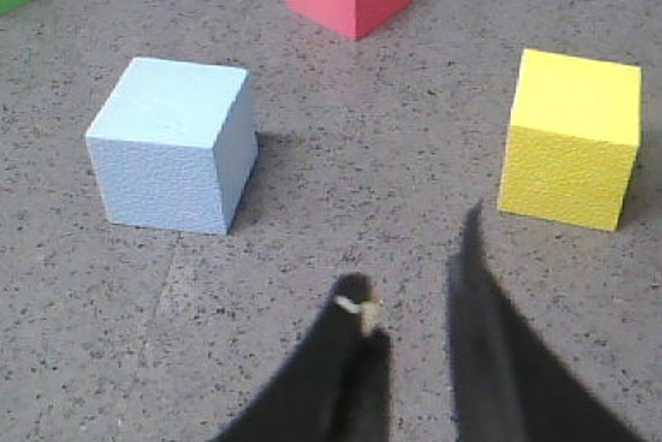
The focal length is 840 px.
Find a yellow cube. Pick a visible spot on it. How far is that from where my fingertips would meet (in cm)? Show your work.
Where the fingertips would meet: pixel (420, 332), depth ≈ 11.7 cm
Yellow cube: pixel (573, 136), depth ≈ 39.1 cm
Ahead = object depth - fingertip depth = 39.1 - 11.7 = 27.4 cm
Right of the fingertips ≈ 7.8 cm
Down from the fingertips ≈ -1.5 cm
Distance = √(ahead² + right² + down²) = √(27.4² + 7.8² + (-1.5)²) = 28.5 cm
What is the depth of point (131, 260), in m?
0.404
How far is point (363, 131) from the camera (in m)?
0.479
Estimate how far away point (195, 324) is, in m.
0.377
